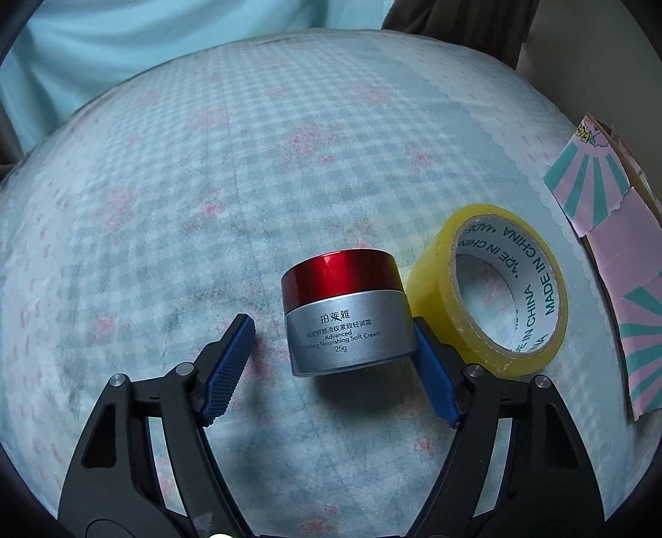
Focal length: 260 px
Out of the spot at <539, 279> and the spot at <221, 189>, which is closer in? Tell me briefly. the spot at <539, 279>
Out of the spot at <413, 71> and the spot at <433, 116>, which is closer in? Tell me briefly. the spot at <433, 116>
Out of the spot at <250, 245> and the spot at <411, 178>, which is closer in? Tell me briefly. the spot at <250, 245>
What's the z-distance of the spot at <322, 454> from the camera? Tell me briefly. 3.8 inches.
